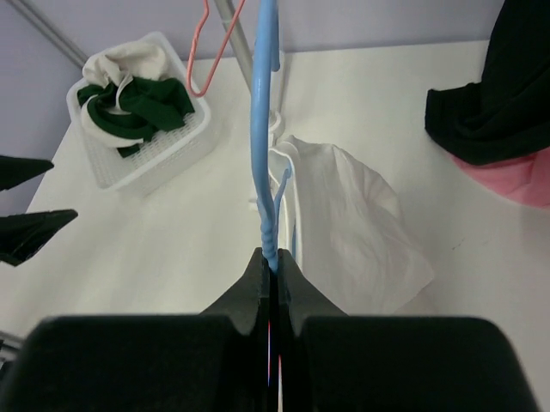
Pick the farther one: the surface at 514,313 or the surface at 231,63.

The surface at 231,63.

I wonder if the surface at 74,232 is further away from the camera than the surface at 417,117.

Yes.

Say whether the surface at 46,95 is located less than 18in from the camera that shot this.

No.

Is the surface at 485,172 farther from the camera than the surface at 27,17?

No.

